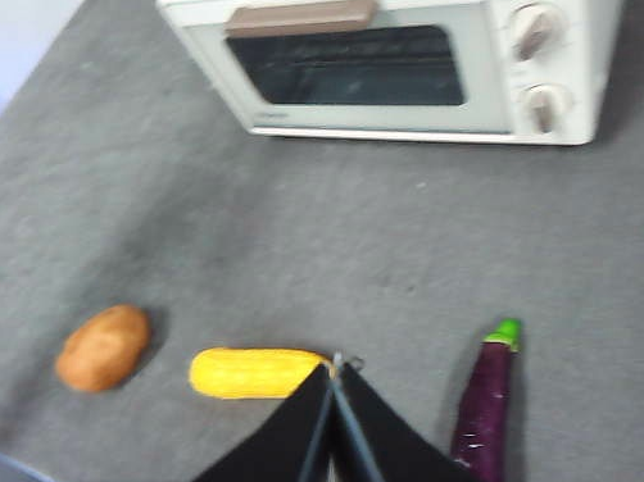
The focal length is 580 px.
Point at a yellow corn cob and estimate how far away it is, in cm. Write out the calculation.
Location: (221, 372)
Edge pixels: (257, 349), (257, 398)
Apparent size = 398 - 349 = 49 px
Physical size ≈ 4.1 cm
Distance = focal length · physical size / apparent size = 580 · 4.1 / 49 = 48.5 cm
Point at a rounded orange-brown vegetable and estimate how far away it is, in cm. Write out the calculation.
Location: (99, 355)
Edge pixels: (83, 323), (127, 375)
Apparent size = √((127 - 83)² + (375 - 323)²) = 68 px
Physical size ≈ 6.5 cm
Distance = focal length · physical size / apparent size = 580 · 6.5 / 68 = 55.4 cm
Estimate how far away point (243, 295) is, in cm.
57.9
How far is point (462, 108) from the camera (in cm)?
50.9
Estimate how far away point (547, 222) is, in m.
0.500
